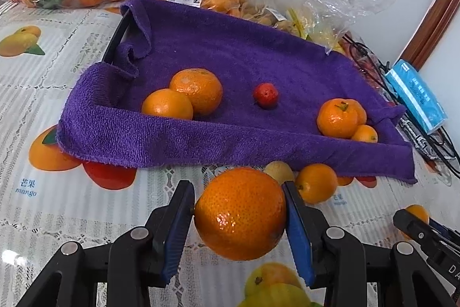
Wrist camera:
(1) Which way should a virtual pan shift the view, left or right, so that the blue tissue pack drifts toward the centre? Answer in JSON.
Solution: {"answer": "right"}
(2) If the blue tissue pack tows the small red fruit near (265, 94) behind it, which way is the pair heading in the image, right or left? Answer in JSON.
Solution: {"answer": "right"}
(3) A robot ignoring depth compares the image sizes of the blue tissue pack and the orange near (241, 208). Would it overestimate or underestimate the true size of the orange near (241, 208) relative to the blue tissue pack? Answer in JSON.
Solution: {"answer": "overestimate"}
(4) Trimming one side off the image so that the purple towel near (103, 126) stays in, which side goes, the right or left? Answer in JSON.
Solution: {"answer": "right"}
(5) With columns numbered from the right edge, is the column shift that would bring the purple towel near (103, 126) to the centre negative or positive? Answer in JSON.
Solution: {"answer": "negative"}
